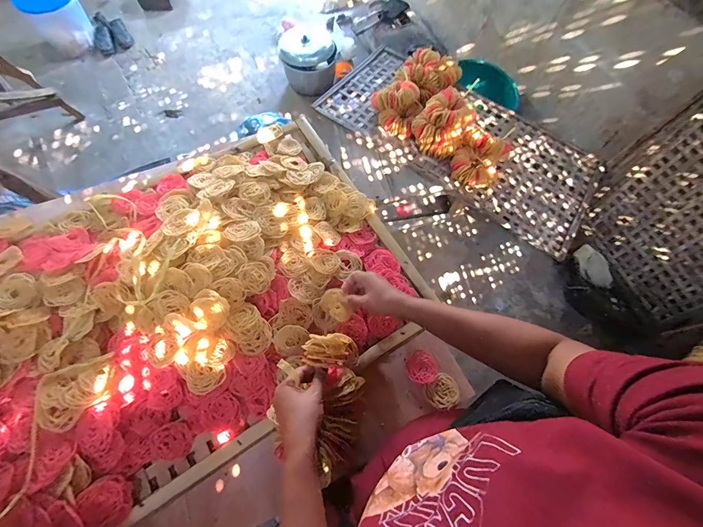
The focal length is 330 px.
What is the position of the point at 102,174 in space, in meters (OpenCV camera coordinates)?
(-1.314, -0.468, 1.742)

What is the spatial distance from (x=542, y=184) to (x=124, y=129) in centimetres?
216.6

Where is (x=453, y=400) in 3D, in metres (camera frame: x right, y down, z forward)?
(0.193, 0.261, 0.629)

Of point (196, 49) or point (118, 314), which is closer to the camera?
point (118, 314)

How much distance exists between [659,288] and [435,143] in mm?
1071

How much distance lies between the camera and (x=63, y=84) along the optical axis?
2.036 meters

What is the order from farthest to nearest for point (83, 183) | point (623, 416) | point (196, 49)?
point (196, 49) → point (83, 183) → point (623, 416)

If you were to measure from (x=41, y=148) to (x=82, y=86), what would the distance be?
0.520 meters

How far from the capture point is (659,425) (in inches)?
8.96

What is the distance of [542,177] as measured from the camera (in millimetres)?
1396

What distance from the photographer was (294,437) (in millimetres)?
416

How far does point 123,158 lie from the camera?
177.2 centimetres

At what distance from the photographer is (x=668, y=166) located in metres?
1.211

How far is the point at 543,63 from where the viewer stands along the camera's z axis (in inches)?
64.20

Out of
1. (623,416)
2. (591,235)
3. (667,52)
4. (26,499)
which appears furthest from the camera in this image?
(591,235)

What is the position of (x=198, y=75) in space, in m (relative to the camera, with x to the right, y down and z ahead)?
(-0.951, -1.166, 2.052)

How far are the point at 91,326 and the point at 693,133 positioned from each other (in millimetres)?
1827

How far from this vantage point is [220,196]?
69.4 centimetres

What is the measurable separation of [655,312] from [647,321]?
0.049 metres

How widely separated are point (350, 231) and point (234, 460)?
48.5 centimetres

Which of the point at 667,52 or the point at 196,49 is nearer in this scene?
the point at 667,52

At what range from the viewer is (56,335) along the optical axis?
582 mm

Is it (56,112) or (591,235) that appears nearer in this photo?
(591,235)
